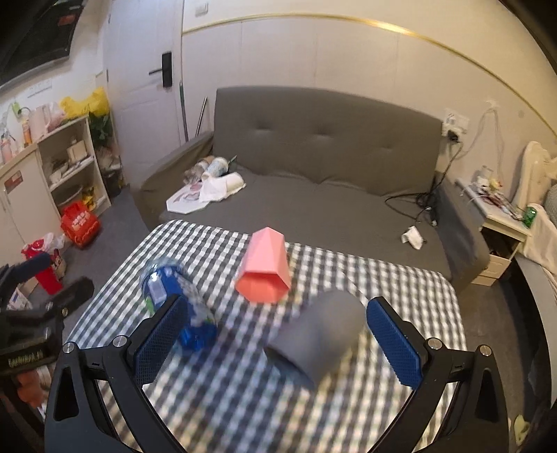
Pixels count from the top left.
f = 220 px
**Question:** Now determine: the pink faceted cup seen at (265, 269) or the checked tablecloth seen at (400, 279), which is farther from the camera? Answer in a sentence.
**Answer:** Comparing how far the pink faceted cup seen at (265, 269) and the checked tablecloth seen at (400, 279) are from the camera, the farther is the checked tablecloth.

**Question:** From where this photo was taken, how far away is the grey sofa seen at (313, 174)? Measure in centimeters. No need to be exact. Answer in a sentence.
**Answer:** Relative to the camera, the grey sofa seen at (313, 174) sits at a depth of 99 centimeters.

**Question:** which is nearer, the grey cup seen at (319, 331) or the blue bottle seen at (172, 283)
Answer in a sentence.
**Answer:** Between the grey cup seen at (319, 331) and the blue bottle seen at (172, 283), the one more in the foreground is the grey cup.

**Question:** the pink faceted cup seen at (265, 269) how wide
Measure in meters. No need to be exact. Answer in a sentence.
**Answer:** For the pink faceted cup seen at (265, 269), the width is 0.06 meters.

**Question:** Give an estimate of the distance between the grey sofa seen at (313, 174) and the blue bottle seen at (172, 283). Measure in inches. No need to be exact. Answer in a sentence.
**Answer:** The actual distance between the grey sofa seen at (313, 174) and the blue bottle seen at (172, 283) is close to 35 inches.

